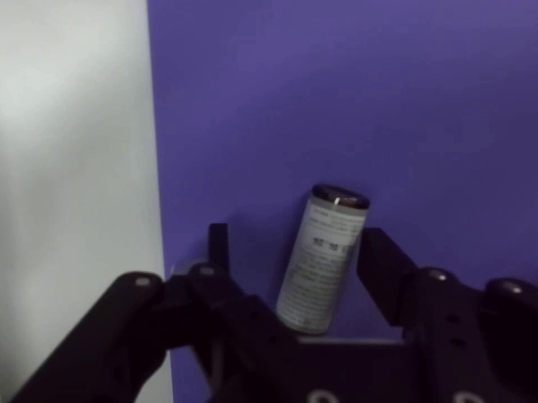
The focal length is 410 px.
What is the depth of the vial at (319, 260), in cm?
17.8
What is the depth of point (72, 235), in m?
0.186
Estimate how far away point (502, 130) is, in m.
0.178
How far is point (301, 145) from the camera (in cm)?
17.7
